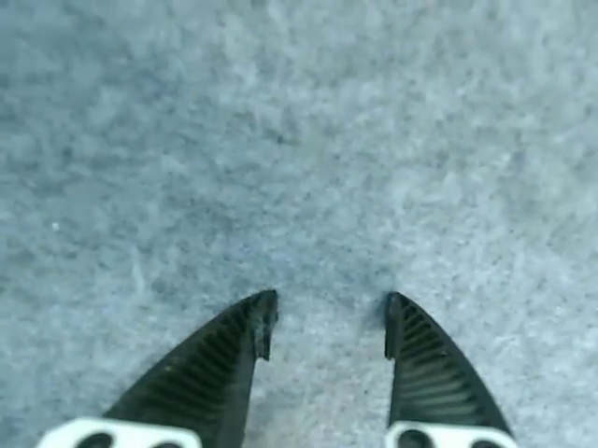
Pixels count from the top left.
Compared with pixel x=455, y=397, pixel x=129, y=383 is farther from the lens by 40 millimeters.
Pixel x=100, y=266 lies at roughly 114 millimeters from the camera.
The segment joining pixel x=100, y=266 and pixel x=319, y=360 has a length of 67 millimeters.
Measured from the camera, the closer of pixel x=411, y=430 and pixel x=319, y=360 is pixel x=411, y=430.
In this image, the depth of pixel x=538, y=235 is roughly 118 millimeters.
Pixel x=263, y=303 appears at a camera distance of 112 millimeters.
A straight line from pixel x=263, y=303 to pixel x=411, y=430 would be 49 millimeters long.
